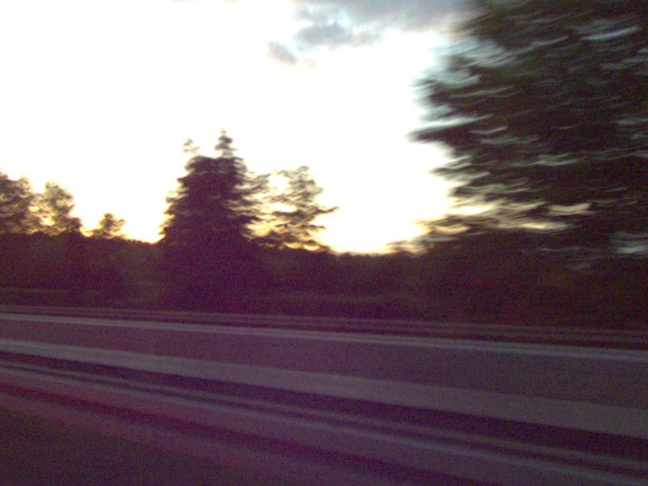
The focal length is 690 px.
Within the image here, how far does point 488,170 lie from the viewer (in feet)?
76.6

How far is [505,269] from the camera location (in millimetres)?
21904

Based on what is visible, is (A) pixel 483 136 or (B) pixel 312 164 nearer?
(A) pixel 483 136

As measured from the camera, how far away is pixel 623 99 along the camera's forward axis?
18828 mm

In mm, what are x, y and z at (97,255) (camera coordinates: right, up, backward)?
(-18898, -996, -55338)

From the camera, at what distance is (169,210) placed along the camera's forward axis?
39.3 metres

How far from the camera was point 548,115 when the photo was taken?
18.9m

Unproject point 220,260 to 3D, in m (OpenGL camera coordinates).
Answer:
(-5.67, -0.90, -37.03)

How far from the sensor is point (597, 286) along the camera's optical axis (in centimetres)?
2031

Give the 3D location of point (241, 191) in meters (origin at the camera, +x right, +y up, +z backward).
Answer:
(-4.71, 2.84, -38.91)

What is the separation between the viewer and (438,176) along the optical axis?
24.5 meters

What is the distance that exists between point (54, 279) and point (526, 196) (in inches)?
1628

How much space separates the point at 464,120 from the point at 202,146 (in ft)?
73.7

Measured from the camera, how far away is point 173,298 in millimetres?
38812

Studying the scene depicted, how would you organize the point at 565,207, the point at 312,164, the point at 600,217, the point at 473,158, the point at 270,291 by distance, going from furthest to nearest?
the point at 312,164 → the point at 270,291 → the point at 565,207 → the point at 473,158 → the point at 600,217

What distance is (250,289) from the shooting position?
123ft

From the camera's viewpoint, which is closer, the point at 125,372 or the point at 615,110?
the point at 125,372

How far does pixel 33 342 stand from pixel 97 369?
21.7 feet

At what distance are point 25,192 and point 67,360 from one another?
4745cm

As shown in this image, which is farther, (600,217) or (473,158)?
(473,158)

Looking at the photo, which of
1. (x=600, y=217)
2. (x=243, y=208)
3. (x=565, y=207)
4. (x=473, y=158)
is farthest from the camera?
(x=243, y=208)

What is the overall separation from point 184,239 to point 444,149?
17.3 metres

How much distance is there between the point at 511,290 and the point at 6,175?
1760 inches
